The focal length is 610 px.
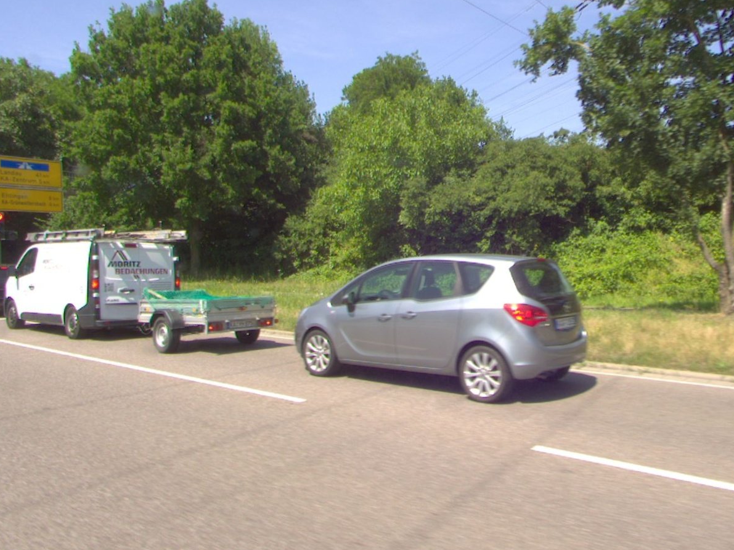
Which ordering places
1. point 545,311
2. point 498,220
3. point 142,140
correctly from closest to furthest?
point 545,311 < point 498,220 < point 142,140

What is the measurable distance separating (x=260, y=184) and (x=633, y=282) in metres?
20.2

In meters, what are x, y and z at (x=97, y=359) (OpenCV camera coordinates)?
(-4.10, 1.25, 10.15)

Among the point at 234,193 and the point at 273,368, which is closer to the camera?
the point at 273,368

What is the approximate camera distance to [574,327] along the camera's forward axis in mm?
6797

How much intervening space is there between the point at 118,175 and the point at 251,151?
658 centimetres

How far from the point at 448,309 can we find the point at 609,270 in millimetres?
12327

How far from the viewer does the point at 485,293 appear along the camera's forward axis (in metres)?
6.58

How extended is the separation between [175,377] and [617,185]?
1668cm

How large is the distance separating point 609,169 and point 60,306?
16.5m

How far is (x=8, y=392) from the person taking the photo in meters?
7.69

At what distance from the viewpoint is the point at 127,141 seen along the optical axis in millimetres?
30244

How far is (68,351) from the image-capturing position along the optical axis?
1105cm

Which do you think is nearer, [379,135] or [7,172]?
[379,135]

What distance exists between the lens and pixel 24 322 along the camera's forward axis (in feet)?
49.7

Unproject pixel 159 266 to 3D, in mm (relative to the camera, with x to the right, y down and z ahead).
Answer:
(-4292, -170, 13528)

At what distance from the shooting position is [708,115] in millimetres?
9558

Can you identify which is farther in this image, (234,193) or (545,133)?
(234,193)

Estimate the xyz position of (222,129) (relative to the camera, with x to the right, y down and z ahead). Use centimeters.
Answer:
(-651, -646, 2896)

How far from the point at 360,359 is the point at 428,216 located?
14.4m

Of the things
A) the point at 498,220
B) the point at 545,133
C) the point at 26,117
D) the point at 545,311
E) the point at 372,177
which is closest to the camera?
the point at 545,311

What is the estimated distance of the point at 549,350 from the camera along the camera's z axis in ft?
20.7

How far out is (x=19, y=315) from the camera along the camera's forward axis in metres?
15.0
